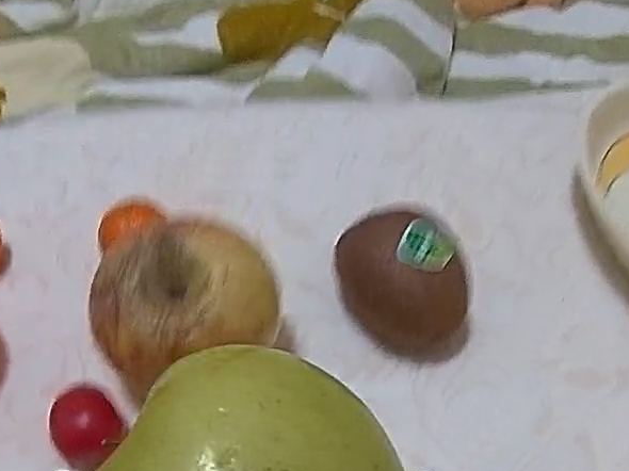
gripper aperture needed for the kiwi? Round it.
5 cm
